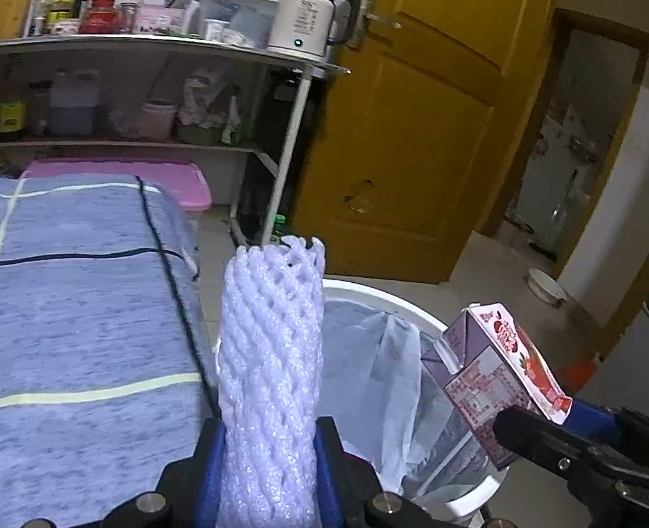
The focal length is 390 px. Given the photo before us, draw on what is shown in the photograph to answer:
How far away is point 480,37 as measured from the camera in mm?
1061

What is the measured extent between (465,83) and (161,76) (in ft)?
3.15

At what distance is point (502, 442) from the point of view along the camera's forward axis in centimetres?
13.9

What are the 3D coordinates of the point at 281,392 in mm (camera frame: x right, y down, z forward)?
(-12, 36, 102)

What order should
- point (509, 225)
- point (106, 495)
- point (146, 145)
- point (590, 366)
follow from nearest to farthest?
1. point (106, 495)
2. point (590, 366)
3. point (146, 145)
4. point (509, 225)

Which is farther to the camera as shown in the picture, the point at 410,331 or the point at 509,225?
the point at 509,225

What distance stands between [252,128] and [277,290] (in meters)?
1.15

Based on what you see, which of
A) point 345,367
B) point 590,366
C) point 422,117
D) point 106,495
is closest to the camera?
point 106,495

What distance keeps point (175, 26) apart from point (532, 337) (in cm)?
177.1

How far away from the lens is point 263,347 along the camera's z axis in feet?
0.37

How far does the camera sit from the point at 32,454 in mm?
128

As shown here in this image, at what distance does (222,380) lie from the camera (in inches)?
4.22

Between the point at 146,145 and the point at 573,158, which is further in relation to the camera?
the point at 573,158

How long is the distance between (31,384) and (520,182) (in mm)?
2942

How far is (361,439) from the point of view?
357 mm

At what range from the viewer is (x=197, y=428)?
7.06 inches

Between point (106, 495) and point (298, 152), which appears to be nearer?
point (106, 495)

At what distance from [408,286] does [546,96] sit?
194.4 centimetres

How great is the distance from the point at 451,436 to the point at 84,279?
342mm

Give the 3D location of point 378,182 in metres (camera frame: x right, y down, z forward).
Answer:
(0.176, -0.266, 1.224)

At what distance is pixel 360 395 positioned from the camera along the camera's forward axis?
1.166 ft

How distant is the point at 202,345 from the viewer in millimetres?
232

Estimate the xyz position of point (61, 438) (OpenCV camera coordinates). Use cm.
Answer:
(-12.9, 8.3, 14.3)
